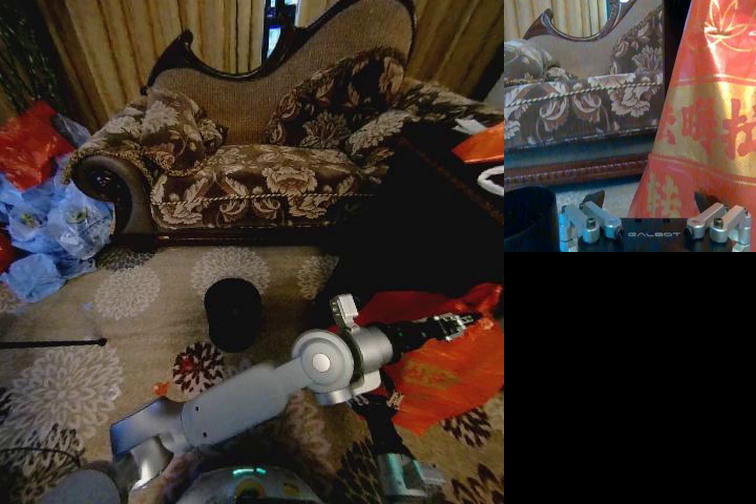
depth margin the spot at (618, 14) over the spot at (658, 92) (centimetres)	88.8
farthest of the bin at pixel (508, 229) and the spot at (600, 152)	spot at (600, 152)
the spot at (647, 143) distance from lens (centimetres)	103.3
camera proximity the spot at (583, 129) vs the spot at (618, 51)	spot at (583, 129)
3D distance between the spot at (618, 14) and the bin at pixel (508, 229) (centimetres)	161.1
